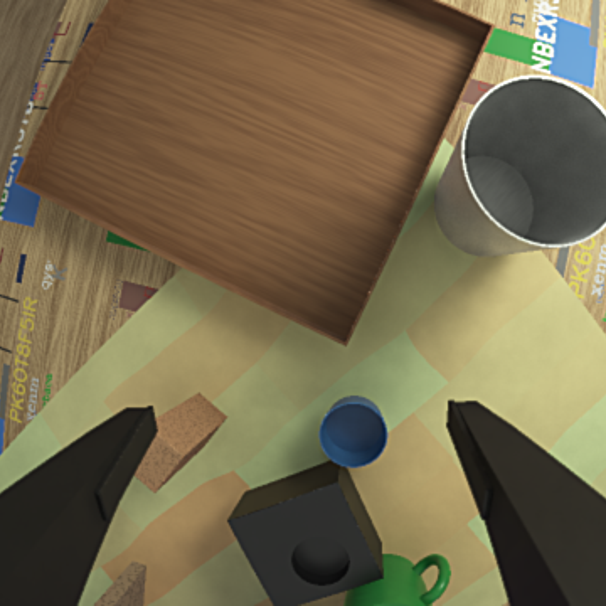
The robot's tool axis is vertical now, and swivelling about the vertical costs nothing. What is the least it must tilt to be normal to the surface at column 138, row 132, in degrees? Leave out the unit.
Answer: 0
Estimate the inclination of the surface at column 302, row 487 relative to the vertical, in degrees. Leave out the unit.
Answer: 1
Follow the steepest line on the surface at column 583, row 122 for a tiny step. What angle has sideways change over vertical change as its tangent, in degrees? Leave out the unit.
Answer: 2
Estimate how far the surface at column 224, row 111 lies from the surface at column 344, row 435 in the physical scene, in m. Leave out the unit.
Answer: 0.29
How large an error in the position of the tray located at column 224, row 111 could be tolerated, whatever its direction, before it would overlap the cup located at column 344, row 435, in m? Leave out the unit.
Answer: 0.04
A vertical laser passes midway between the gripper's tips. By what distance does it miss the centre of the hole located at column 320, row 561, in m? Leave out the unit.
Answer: 0.17
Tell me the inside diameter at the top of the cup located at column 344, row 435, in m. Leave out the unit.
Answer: 0.05
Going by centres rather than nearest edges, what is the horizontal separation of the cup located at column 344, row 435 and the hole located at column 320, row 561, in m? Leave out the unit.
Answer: 0.10
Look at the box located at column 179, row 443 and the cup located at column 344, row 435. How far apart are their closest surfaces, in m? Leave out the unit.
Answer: 0.08
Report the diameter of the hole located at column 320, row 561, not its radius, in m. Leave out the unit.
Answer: 0.04
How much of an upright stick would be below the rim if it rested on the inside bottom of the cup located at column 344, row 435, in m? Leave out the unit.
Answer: 0.03
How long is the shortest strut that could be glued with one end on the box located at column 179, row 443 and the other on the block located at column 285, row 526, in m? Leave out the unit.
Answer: 0.05
